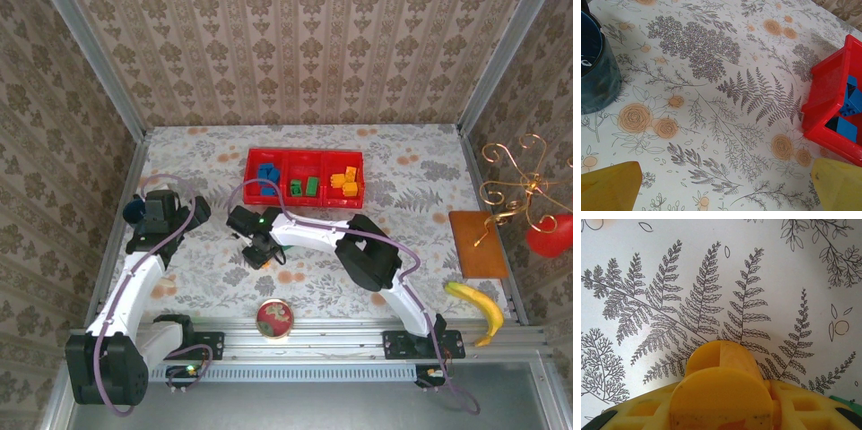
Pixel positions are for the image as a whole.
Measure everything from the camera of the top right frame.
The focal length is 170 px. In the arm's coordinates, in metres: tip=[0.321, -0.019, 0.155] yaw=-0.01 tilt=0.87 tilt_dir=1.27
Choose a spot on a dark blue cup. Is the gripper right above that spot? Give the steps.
Dark blue cup: at (594, 70)
Spot straight below the gripper: (690, 171)
Gap right in the image ≈ -0.100 m
Gap up in the image ≈ 0.081 m
Image right, in the arm's axes = (cos(yaw), sin(yaw)) = (cos(-0.01), sin(-0.01)) = (1.000, -0.010)
Image up, in the arm's axes = (-sin(yaw), cos(yaw)) = (0.010, 1.000)
Move = gap right × image right + gap up × image up = -0.100 × (1.000, -0.010) + 0.081 × (0.010, 1.000) = (-0.099, 0.082) m
New position = tip + move = (0.321, -0.019) + (-0.099, 0.082) = (0.222, 0.063) m
Distance to move = √((-0.099)² + 0.082²) = 0.129 m
Lined up (within 0.02 m)? 0.129 ≥ 0.02, so no
